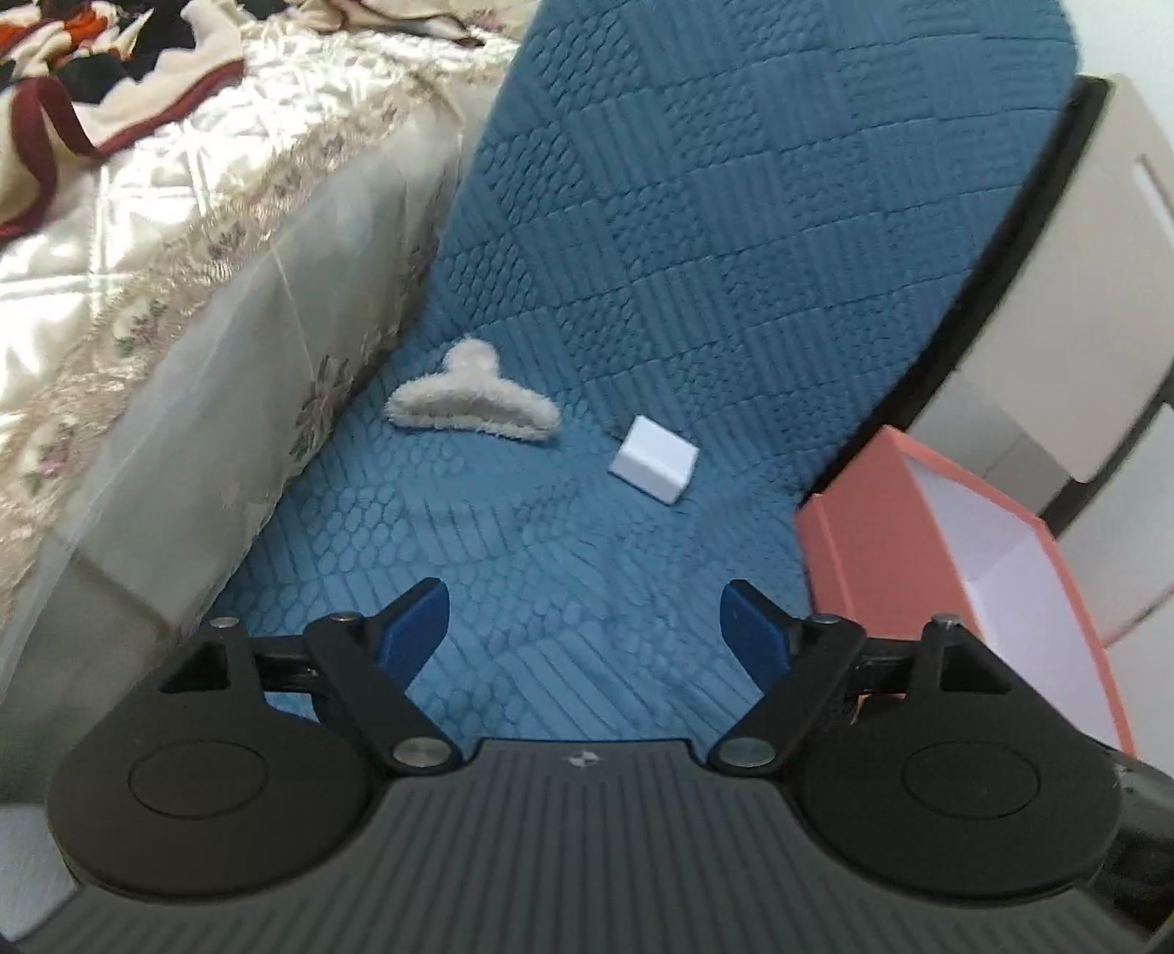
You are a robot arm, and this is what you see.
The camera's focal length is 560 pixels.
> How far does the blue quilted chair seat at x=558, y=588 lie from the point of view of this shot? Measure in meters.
0.303 meters
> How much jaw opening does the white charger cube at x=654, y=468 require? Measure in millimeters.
55 millimeters
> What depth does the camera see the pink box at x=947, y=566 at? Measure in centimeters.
28.7 centimeters
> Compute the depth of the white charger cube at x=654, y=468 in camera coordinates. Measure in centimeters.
37.8 centimeters
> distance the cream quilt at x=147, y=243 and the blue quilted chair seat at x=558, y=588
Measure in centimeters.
26.1 centimeters
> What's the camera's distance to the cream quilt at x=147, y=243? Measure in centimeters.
13.2 centimeters
